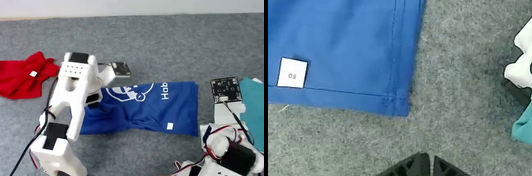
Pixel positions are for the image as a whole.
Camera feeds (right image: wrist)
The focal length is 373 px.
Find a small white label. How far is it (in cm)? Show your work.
Location: (292, 72)
Endpoints: (290, 87), (295, 59)
Span in the image = √((295 − 290)² + (87 − 59)²) = 28 px
Physical span ≈ 1.8 cm
Depth = focal length × physical span ÷ span in the image = 373 × 1.8 ÷ 28 = 24.0 cm
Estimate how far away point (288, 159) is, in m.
0.239
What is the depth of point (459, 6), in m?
0.266
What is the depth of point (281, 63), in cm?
23.2
